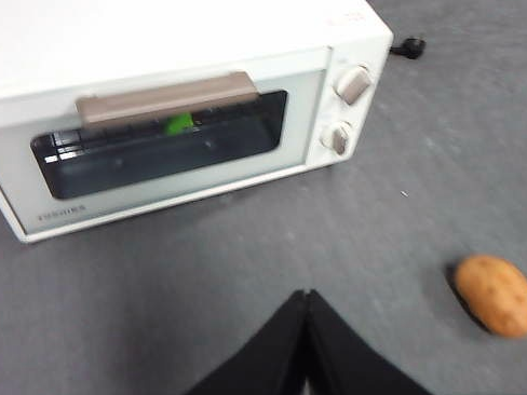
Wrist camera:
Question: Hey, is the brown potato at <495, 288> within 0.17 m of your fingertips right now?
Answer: Nope.

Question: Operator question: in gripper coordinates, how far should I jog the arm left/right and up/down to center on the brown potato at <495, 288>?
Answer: Right by 0.186 m; down by 0.174 m.

